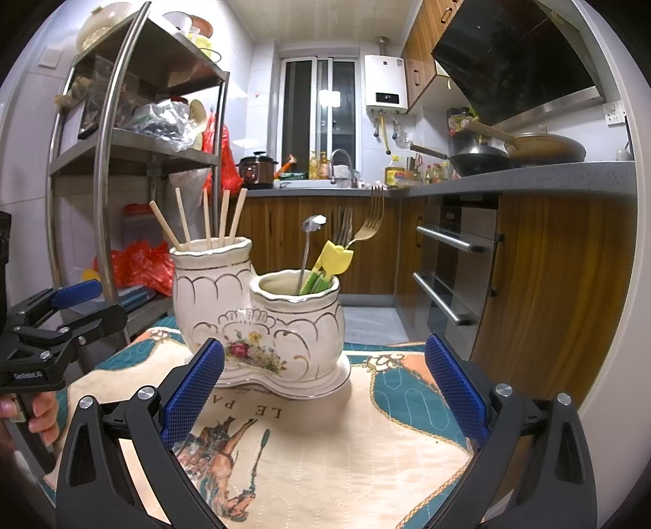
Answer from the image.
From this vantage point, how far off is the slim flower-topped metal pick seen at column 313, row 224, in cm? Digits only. 25.5
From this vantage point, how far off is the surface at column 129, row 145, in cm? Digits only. 38.2
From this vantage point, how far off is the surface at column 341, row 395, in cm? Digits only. 23.9
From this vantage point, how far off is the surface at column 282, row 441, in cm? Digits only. 17.6
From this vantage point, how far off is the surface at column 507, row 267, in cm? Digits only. 45.0
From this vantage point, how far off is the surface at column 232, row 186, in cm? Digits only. 139.1
